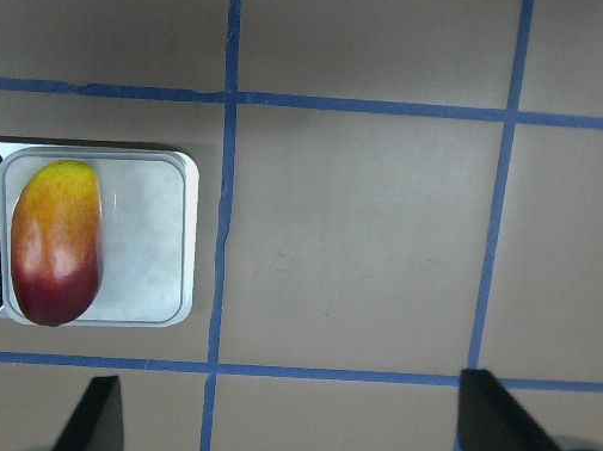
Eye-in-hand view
> Report the horizontal and vertical correction that brings the gripper in line with the silver scale at <148, 185>. Answer in inches. Use a full sentence.
Aligning the claw with the silver scale at <148, 185> in the gripper frame takes 3.5 inches left and 1.1 inches up.
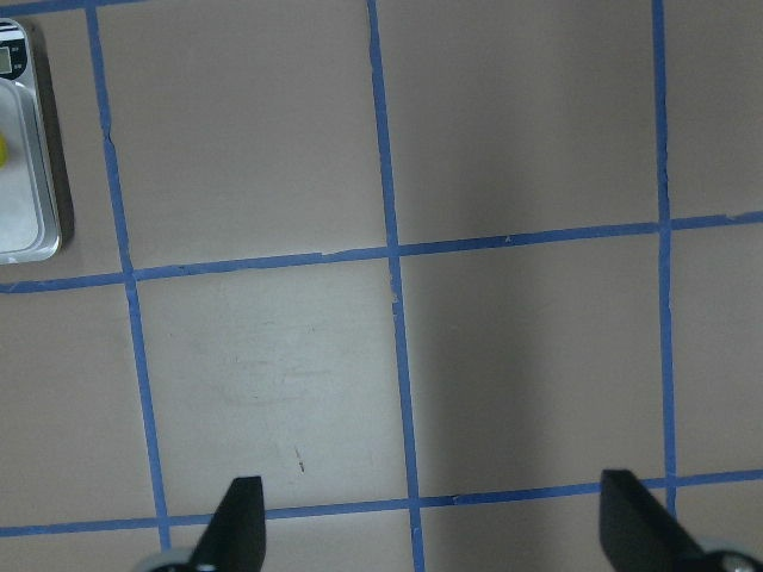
> Report the horizontal and vertical correction that brings the gripper in line with the silver scale at <32, 172>. Answer in inches. Use a full sentence.
Aligning the claw with the silver scale at <32, 172> in the gripper frame takes 12.0 inches left and 4.7 inches up.
